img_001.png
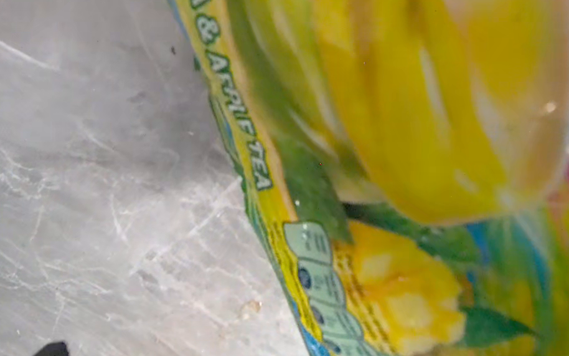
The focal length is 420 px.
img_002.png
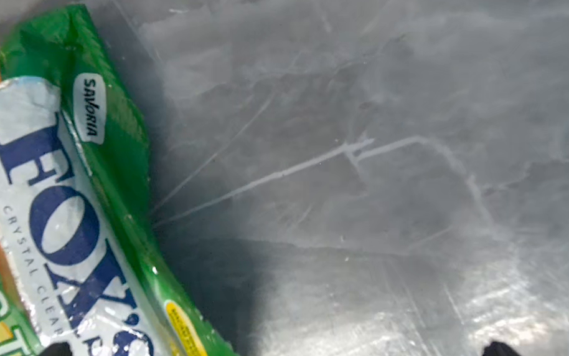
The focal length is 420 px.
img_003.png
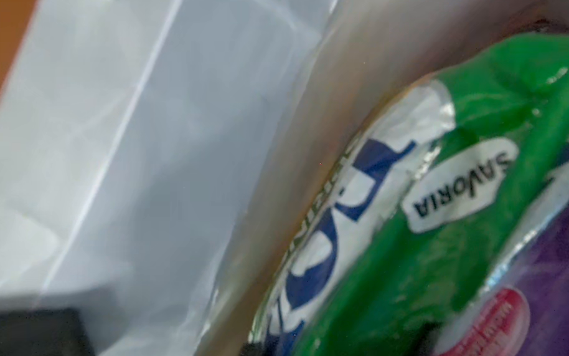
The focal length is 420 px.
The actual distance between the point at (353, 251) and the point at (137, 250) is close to 3.9 centimeters.
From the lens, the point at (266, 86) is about 7.8 centimeters away.
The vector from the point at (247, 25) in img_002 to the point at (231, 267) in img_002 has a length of 7.4 centimeters.
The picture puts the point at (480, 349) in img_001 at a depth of 8.1 centimeters.
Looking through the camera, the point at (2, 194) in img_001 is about 15.4 centimeters away.
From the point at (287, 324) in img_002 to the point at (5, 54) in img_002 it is 11.9 centimeters.
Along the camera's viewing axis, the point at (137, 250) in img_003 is 7.3 centimeters out.
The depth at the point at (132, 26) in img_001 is 10.8 centimeters.
